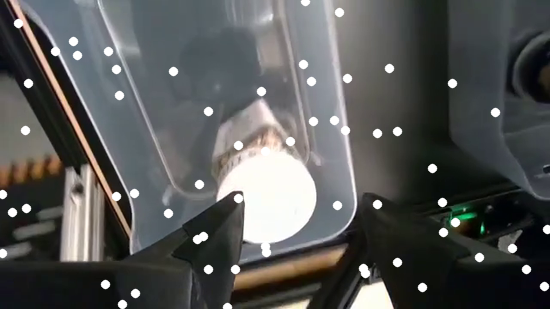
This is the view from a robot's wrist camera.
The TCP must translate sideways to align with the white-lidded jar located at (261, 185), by 18 mm left.
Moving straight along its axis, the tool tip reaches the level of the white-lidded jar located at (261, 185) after 35 mm.
